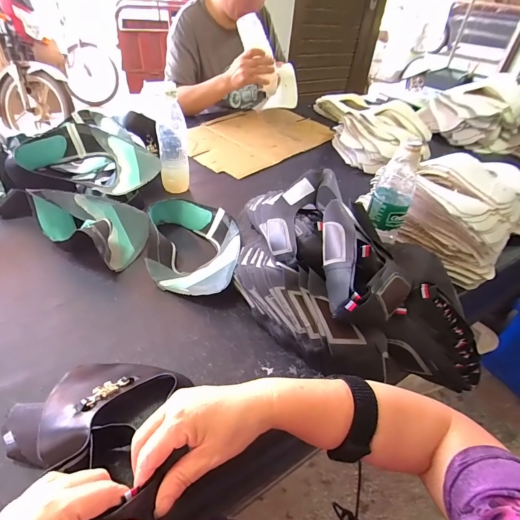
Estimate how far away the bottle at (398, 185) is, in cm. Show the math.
Edge pixels: (417, 140), (383, 242)
Physical size ~ 18.4 cm
Size in pixels = sqrt((417 - 383)**2 + (242 - 140)**2) = 108 px
Focal length ~ 320 px
Distance from the camera = focal length * physical size / size in pixels = 320 * 18.4 / 108 = 54.5 cm
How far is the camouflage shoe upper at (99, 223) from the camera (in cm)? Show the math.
Edge pixels: (26, 191), (143, 248)
Physical size ~ 23.3 cm
Size in pixels = sqrt((143 - 26)**2 + (248 - 191)**2) = 130 px
Distance from the camera = focal length * physical size / size in pixels = 320 * 23.3 / 130 = 57.4 cm
